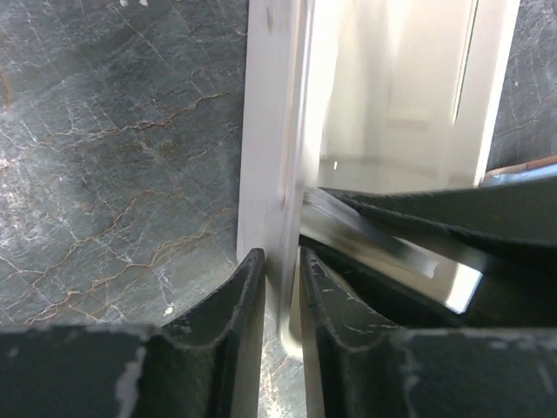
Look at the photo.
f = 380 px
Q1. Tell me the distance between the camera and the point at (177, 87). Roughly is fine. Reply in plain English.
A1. The point at (177, 87) appears at a camera distance of 16 centimetres.

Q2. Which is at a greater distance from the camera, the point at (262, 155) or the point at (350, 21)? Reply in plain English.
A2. Of the point at (262, 155) and the point at (350, 21), the one with the larger depth is the point at (350, 21).

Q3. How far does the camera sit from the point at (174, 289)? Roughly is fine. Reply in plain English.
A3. The point at (174, 289) is at a depth of 18 centimetres.

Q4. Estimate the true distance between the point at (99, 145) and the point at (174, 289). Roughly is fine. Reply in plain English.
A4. Straight-line distance, the point at (99, 145) to the point at (174, 289): 7 centimetres.

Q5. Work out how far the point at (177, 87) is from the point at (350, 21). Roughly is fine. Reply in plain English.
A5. The distance from the point at (177, 87) to the point at (350, 21) is 9 centimetres.

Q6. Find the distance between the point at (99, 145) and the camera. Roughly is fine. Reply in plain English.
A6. The camera is separated from the point at (99, 145) by 15 centimetres.

